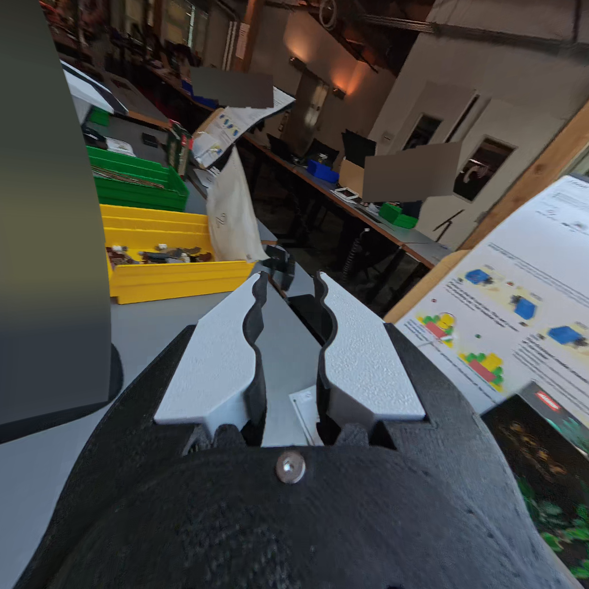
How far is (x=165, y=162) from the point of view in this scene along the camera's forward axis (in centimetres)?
112.4

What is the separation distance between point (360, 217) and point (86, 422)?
186.8 cm

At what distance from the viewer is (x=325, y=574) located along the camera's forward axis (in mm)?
38

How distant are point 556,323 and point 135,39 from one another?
7.070 meters

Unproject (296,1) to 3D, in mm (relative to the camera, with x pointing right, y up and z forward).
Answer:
(40, 5845, 4938)

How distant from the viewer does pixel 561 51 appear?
9.693 ft

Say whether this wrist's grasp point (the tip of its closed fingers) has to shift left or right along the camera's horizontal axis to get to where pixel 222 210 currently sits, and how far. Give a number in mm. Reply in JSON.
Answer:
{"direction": "left", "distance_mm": 171}

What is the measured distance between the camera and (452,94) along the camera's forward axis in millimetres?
3774

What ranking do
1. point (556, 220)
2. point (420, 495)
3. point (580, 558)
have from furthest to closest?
point (556, 220), point (580, 558), point (420, 495)

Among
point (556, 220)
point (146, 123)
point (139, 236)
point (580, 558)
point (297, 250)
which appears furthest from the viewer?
point (297, 250)

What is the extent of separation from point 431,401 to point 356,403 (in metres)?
0.020

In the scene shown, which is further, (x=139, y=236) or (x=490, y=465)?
(x=139, y=236)

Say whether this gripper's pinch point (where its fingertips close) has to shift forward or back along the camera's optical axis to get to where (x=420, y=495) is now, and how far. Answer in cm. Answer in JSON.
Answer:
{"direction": "back", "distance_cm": 10.7}

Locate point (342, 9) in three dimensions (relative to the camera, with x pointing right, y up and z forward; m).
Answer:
(0.862, 5.149, 4.467)

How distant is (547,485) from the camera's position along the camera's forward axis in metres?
0.250

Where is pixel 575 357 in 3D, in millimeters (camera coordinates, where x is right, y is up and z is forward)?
(386, -87, 339)

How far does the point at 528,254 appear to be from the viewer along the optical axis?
38.8 centimetres

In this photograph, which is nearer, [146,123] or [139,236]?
[139,236]

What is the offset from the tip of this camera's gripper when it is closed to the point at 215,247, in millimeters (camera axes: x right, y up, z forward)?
(-199, 106, 474)

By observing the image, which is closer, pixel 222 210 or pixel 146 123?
pixel 222 210

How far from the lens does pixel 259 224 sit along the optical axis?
1.003 metres

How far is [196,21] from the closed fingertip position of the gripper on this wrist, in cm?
755.3

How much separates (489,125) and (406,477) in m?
5.057

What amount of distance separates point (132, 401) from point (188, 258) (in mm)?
626

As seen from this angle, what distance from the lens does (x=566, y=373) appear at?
342 millimetres

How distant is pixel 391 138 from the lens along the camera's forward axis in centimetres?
453.5
